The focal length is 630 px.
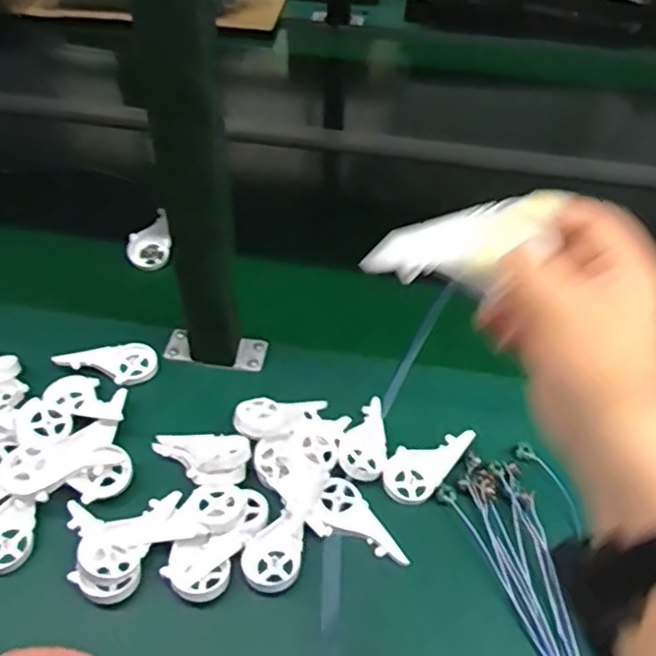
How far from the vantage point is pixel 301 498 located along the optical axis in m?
0.524

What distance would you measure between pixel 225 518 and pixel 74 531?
0.120m

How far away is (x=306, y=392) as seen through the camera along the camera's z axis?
61.6 cm

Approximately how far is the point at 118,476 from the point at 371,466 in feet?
0.713

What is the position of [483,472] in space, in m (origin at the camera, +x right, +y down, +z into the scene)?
(0.137, 0.127, 0.553)

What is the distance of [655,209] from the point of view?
0.978 metres

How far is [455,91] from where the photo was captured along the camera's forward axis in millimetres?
1384

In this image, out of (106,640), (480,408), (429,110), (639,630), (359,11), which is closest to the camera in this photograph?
(639,630)

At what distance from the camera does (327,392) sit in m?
0.619

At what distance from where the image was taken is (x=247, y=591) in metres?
0.478

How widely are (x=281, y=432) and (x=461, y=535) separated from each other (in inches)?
8.38

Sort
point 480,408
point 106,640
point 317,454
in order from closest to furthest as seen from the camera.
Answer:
point 106,640 → point 317,454 → point 480,408

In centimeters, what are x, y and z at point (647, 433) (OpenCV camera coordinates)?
(13.6, 4.5, 26.6)

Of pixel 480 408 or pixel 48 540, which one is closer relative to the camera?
pixel 48 540

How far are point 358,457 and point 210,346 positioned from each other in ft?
0.614

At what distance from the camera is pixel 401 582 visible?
606mm

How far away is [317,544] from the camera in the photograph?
0.498 m

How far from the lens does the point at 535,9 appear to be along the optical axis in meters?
1.213

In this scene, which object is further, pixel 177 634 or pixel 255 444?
pixel 255 444

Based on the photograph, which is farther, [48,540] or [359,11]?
[359,11]

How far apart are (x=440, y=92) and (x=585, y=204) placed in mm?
1158

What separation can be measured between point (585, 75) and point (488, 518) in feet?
3.625

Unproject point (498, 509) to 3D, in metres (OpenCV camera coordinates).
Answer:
(0.144, 0.154, 0.533)
